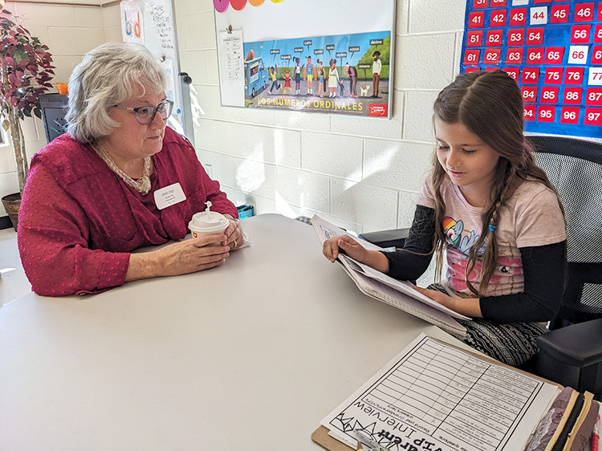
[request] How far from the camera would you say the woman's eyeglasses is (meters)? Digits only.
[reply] 1.44
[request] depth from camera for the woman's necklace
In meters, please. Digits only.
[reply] 1.45
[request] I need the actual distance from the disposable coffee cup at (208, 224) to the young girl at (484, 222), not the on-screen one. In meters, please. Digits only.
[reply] 0.52
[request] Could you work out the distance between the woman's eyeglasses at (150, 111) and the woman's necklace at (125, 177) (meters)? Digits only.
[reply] 0.15
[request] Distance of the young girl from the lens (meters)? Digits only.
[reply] 1.25
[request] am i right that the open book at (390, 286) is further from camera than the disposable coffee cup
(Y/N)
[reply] N
